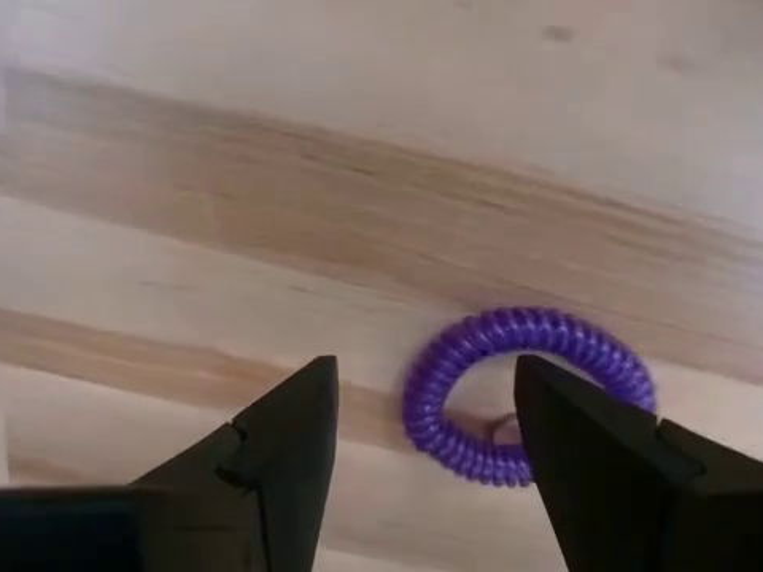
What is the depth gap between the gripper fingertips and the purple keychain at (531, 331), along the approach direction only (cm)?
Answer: 0.5 cm
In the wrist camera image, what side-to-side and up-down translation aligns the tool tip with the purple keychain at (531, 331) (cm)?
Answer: right by 2.2 cm; up by 0.8 cm
